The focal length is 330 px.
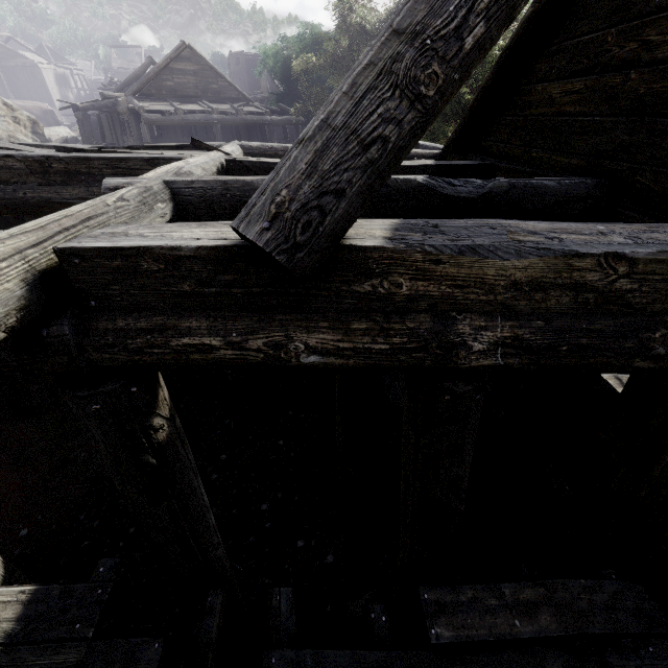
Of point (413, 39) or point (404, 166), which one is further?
point (404, 166)

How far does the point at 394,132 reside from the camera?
146 centimetres

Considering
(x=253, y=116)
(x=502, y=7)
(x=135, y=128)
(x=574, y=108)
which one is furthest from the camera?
(x=253, y=116)

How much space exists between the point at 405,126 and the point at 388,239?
50 centimetres

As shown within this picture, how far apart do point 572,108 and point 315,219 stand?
4.05m

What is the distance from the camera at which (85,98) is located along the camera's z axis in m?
60.0

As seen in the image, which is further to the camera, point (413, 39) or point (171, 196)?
point (171, 196)

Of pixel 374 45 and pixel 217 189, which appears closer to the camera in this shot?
pixel 374 45

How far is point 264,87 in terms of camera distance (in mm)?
45562

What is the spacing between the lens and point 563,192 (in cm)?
319

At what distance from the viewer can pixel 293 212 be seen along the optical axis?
55.0 inches

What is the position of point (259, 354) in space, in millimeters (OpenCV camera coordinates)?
(-430, 117, 1923)

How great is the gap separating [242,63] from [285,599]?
2933 inches

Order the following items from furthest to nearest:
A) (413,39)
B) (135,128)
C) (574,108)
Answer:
(135,128)
(574,108)
(413,39)

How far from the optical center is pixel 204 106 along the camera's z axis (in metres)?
22.0

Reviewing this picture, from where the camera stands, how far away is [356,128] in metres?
1.39

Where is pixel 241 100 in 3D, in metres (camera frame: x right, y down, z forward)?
(-6.88, -17.37, 24.88)

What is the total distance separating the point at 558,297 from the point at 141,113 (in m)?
25.5

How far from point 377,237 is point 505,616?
11.1ft

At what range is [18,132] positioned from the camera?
69.8 ft

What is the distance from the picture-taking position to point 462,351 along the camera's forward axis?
1.92m

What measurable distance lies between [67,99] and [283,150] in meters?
72.5

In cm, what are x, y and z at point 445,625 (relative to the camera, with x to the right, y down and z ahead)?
(93, 243, 278)
